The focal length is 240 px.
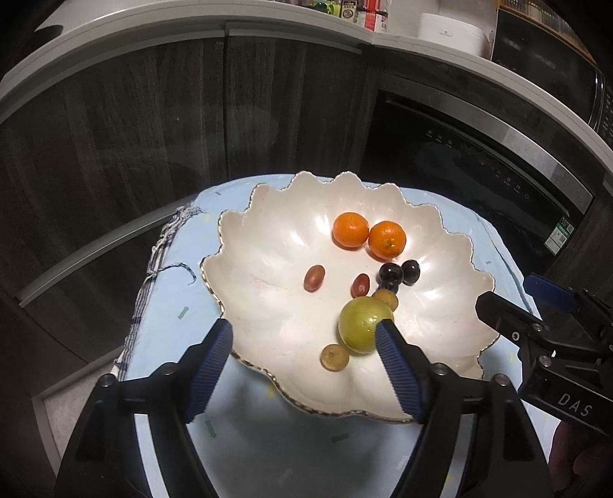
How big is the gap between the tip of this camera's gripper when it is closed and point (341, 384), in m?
0.084

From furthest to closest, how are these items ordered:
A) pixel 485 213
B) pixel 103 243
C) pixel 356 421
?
pixel 485 213, pixel 103 243, pixel 356 421

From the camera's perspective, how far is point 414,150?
0.504 metres

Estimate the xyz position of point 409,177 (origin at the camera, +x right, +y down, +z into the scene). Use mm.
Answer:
(285, -222, 556)

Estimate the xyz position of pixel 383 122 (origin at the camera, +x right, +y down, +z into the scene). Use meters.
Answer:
(0.215, -0.372, 0.527)

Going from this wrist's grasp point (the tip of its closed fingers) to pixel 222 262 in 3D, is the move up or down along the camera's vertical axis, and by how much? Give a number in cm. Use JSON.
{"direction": "up", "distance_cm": 3.3}

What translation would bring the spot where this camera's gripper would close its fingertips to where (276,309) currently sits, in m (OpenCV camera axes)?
(-0.025, 0.012, 0.089)

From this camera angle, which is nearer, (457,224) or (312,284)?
(312,284)

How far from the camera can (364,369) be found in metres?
0.188

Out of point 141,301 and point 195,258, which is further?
point 195,258

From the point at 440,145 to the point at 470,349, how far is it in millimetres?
484

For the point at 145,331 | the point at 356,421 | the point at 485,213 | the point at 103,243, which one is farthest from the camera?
the point at 485,213

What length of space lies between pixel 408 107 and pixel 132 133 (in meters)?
0.594

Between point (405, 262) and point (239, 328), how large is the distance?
0.196 m

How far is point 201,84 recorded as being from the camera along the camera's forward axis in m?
0.287

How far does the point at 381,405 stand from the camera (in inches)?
5.47

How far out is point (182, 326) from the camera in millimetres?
199

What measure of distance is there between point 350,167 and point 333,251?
50.6cm

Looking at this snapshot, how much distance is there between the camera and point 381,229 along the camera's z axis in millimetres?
261

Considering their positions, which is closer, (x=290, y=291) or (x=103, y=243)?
(x=290, y=291)

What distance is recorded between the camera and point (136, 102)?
0.233 meters

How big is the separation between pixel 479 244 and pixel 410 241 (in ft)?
0.593

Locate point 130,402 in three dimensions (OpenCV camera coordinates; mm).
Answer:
(-60, 49, 53)

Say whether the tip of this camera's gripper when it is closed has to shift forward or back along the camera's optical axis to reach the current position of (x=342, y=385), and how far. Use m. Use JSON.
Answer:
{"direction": "forward", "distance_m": 0.039}

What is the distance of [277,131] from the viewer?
1.503ft

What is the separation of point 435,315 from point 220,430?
239 mm

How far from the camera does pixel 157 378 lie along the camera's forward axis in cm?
6.4
